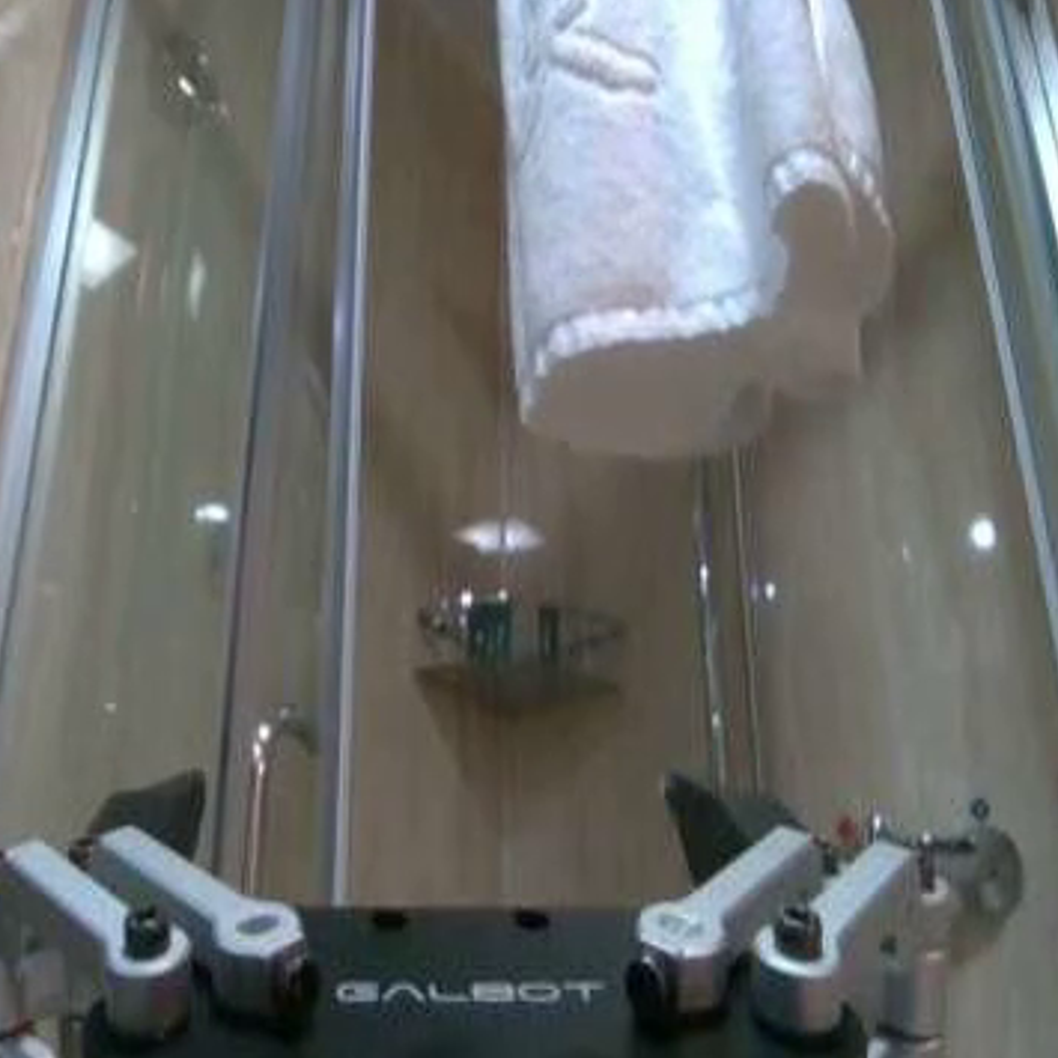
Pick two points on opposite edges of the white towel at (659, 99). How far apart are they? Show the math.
True span ≈ 20.4 cm
Opposite edges: (509, 106), (872, 91)
Apparent span = √((872 - 509)² + (106 - 91)²) = 363 px
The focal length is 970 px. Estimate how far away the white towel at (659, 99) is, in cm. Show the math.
Depth = focal length × true span / apparent span = 970 × 20.4 / 363 = 54.5 cm
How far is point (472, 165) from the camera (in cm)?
169.4
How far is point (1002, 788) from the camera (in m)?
1.021
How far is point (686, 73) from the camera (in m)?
0.558
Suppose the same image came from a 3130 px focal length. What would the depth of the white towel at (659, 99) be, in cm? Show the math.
Depth = focal length × true span / apparent span = 3130 × 20.4 / 363 = 175.9 cm
